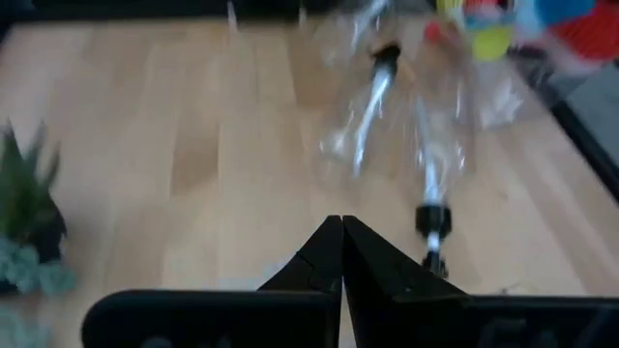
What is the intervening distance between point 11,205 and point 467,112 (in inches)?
17.89

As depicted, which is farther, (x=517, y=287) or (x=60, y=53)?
(x=60, y=53)

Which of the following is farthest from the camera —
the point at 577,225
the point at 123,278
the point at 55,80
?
the point at 55,80

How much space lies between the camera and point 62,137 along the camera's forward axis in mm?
346

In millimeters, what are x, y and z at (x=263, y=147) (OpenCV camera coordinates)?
(-55, -34, 355)

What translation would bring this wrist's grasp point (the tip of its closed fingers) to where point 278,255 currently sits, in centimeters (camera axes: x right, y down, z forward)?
(-4.2, 5.3, 18.0)

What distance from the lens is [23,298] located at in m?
0.232

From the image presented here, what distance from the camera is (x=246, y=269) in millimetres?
282

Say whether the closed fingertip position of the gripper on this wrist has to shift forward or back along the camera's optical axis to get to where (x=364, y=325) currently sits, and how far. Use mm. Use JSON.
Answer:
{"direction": "back", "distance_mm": 34}

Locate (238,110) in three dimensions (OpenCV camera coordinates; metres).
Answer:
(-0.090, -0.082, 0.382)

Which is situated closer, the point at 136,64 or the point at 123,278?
the point at 123,278

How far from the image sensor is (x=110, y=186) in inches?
12.50

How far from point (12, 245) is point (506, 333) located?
11.65 inches

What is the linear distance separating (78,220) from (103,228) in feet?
0.087

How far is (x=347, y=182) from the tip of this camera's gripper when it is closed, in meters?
0.228

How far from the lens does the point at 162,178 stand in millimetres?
326

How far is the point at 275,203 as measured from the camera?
0.318 metres

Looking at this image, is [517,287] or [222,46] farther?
[222,46]

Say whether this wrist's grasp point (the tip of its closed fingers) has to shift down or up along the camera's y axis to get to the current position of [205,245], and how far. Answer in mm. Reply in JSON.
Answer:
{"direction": "down", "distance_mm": 44}

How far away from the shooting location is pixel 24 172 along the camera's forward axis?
0.219m

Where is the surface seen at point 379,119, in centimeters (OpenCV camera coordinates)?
(8.2, -7.2, 38.4)

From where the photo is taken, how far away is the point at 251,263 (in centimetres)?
28.5

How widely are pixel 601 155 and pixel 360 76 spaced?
0.976 feet

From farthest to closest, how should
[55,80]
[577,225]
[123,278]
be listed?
[55,80] → [577,225] → [123,278]

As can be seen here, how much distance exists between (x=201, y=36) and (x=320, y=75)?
19.2 cm

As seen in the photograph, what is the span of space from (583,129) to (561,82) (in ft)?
0.224

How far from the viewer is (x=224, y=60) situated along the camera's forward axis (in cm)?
43.2
